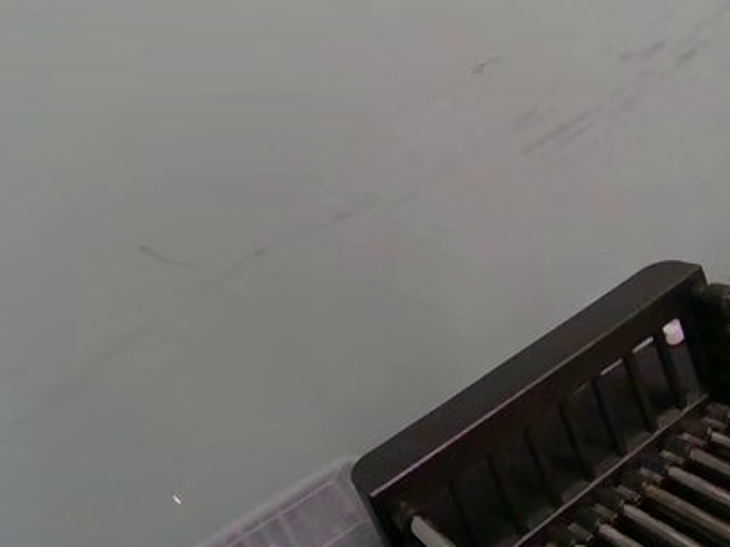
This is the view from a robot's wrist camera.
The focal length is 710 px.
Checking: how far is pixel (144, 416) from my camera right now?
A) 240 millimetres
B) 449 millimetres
B) 449 millimetres
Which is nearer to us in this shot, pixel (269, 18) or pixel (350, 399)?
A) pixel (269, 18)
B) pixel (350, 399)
A) pixel (269, 18)
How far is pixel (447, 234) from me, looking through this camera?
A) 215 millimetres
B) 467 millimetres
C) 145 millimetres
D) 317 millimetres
B) 467 millimetres
